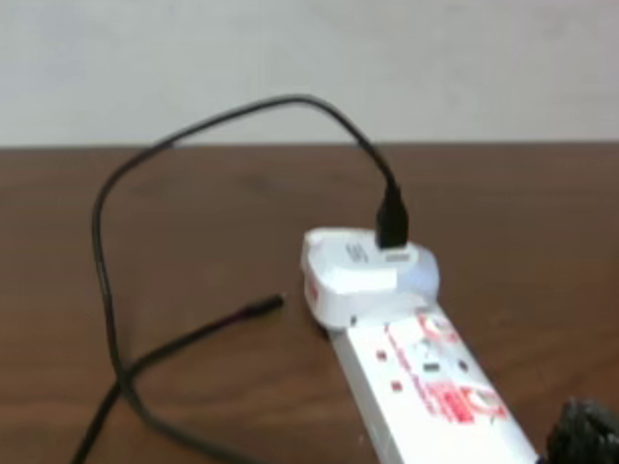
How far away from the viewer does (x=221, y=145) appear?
0.610 m

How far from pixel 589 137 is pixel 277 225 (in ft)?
1.244

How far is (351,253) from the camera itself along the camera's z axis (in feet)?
1.189

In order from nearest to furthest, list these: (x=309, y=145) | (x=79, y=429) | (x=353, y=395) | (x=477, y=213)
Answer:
(x=79, y=429)
(x=353, y=395)
(x=477, y=213)
(x=309, y=145)

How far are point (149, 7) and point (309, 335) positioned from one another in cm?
32.3

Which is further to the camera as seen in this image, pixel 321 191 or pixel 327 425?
pixel 321 191

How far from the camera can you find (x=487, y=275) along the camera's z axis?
0.460 metres

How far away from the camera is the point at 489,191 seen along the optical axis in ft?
1.878

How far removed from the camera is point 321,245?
37.3 centimetres

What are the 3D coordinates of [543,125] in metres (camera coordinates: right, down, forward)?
(0.227, -0.106, 0.683)

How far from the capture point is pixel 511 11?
0.618m

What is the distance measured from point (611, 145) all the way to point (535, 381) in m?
0.398

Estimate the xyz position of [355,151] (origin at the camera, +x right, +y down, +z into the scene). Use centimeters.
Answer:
(4.0, -7.5, 61.8)

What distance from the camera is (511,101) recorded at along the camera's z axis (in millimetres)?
663

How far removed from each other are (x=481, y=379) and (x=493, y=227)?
0.685 ft

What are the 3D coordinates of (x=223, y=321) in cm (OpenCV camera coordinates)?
(-5.2, 5.3, 38.2)

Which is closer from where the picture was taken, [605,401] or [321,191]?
[605,401]

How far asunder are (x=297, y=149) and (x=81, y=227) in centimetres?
22.9

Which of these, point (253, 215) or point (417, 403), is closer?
point (417, 403)

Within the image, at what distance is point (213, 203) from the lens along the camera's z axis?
51.1cm

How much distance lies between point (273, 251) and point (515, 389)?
0.177 m

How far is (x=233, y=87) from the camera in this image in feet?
1.931

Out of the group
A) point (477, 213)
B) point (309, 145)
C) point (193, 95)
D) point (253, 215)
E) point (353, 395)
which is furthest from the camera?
point (309, 145)
